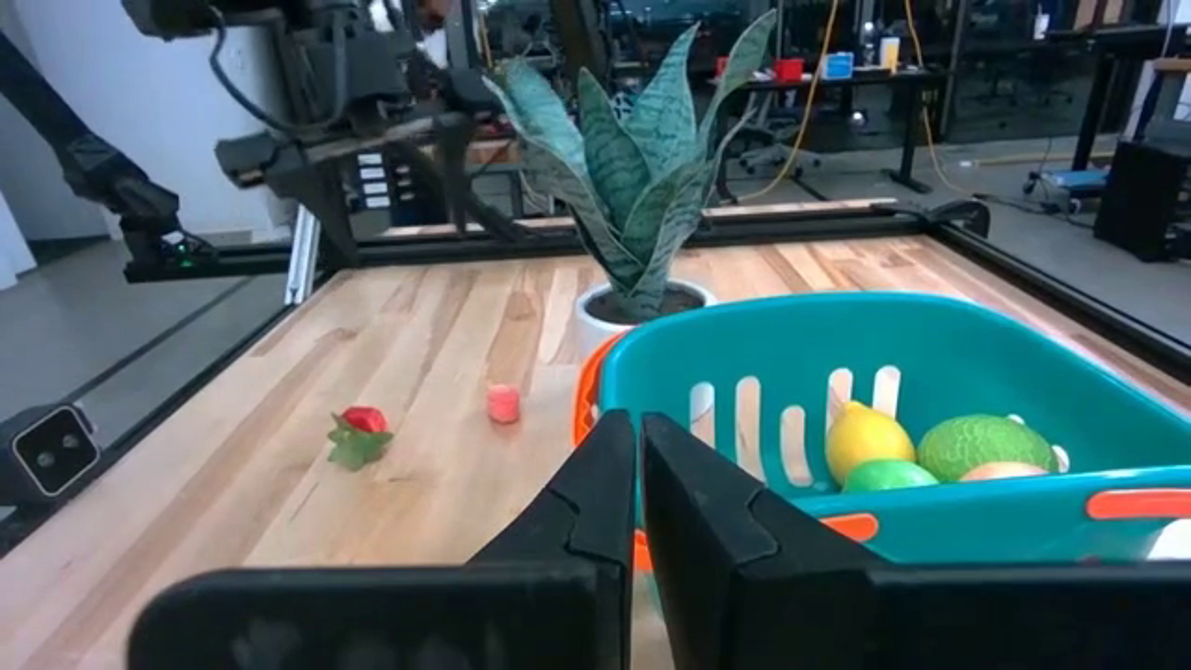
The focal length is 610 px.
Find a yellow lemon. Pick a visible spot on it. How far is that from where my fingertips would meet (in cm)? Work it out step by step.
Where the fingertips would meet: pixel (653, 438), depth: about 10.9 cm
Yellow lemon: pixel (866, 436), depth: about 29.9 cm
Forward = object depth - fingertip depth = 29.9 - 10.9 = 19.0 cm
Right of the fingertips: about 12.4 cm
Down from the fingertips: about 3.2 cm
Total distance = sqrt(forward^2 + right^2 + down^2) = sqrt(19.0^2 + 12.4^2 + 3.2^2) = 22.9 cm
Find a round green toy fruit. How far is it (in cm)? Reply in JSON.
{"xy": [974, 440], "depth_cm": 27.6}
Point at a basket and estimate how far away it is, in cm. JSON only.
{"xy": [977, 365], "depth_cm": 29.2}
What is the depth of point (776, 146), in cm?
357.1
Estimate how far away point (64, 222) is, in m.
3.344
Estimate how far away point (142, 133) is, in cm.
313.7
